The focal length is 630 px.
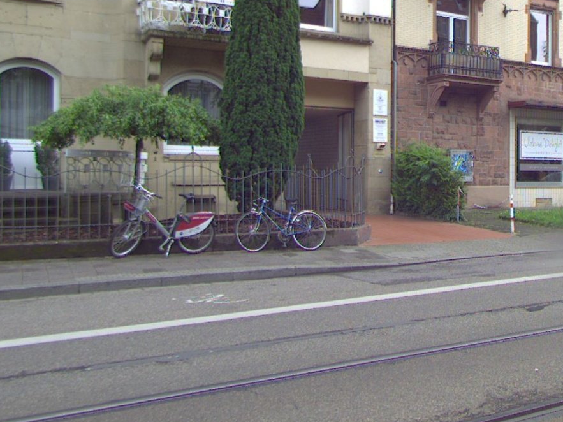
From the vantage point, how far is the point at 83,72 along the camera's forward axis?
16180 mm

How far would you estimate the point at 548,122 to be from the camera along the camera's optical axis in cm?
2414

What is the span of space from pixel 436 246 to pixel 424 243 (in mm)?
349

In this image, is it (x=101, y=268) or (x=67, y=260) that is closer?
(x=101, y=268)

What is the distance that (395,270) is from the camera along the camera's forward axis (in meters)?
9.29

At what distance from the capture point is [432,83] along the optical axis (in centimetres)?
1925

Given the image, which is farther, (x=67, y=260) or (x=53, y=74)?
(x=53, y=74)

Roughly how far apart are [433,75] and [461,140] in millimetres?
2547

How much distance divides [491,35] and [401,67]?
3959 millimetres

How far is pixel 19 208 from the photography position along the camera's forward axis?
12803mm

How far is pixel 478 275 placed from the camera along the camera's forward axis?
865 centimetres

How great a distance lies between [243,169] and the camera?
12161 mm

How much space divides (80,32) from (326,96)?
22.9 feet

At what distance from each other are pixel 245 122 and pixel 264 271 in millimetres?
3392

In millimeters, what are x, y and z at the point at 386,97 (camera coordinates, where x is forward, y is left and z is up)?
(18975, -3218, 3355)

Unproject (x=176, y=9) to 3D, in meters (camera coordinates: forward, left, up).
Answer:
(16.42, 2.59, 4.92)

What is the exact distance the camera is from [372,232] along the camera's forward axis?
1337 cm

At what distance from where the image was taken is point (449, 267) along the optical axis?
9.45 meters

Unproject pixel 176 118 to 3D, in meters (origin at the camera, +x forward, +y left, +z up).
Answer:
(11.66, 1.81, 1.60)

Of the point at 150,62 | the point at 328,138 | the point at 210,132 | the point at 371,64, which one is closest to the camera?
the point at 210,132

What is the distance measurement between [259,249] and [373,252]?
6.55 ft

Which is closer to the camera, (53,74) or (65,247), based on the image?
(65,247)

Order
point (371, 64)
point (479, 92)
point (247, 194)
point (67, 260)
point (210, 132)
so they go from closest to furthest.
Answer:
point (67, 260) < point (247, 194) < point (210, 132) < point (371, 64) < point (479, 92)
